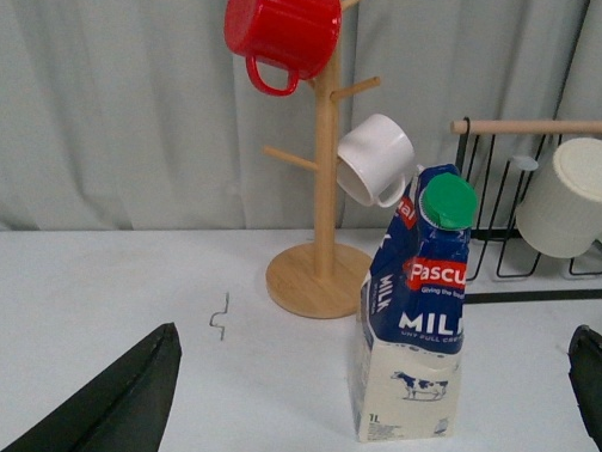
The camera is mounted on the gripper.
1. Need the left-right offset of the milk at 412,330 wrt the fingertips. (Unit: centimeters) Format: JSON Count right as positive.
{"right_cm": 4.5}
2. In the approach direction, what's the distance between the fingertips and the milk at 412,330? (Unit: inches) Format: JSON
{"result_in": 5.5}
